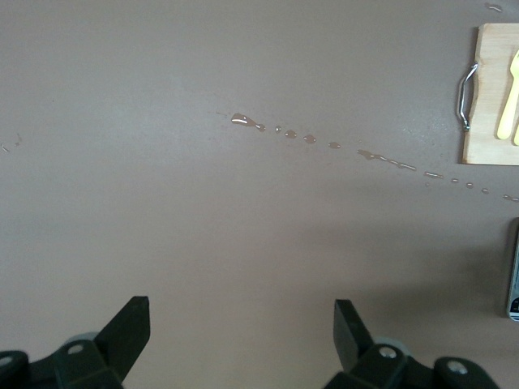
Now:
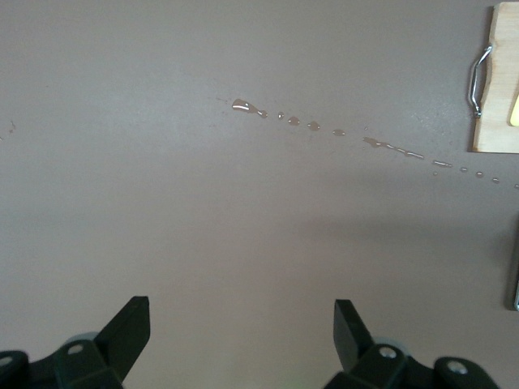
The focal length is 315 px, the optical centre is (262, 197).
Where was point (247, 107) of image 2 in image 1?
[246, 121]
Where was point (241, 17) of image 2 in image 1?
[240, 36]
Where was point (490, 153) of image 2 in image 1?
[479, 165]
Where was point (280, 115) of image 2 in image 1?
[278, 128]
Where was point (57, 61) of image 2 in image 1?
[63, 77]
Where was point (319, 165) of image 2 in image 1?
[316, 177]
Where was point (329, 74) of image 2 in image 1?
[324, 89]
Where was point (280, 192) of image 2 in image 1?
[278, 202]
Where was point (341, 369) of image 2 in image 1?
on the gripper
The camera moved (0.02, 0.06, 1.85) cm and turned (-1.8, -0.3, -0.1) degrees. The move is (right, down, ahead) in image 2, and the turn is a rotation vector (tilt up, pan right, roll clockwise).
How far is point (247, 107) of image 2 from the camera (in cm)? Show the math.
In image 1: (246, 121)
Lens distortion: small
Without the rotation = (246, 121) rotated by (1.8, 0.3, 0.1) degrees = (248, 110)
Shift in y = 110 - 107 = 3 px, too small to triangulate
Depth ≈ 56.8 cm
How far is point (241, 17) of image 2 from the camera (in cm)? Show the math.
In image 1: (240, 36)
Lens distortion: small
Without the rotation = (240, 36) rotated by (1.8, 0.3, 0.1) degrees = (242, 23)
Shift in y = 23 - 17 = 6 px, too small to triangulate
Depth ≈ 54.0 cm
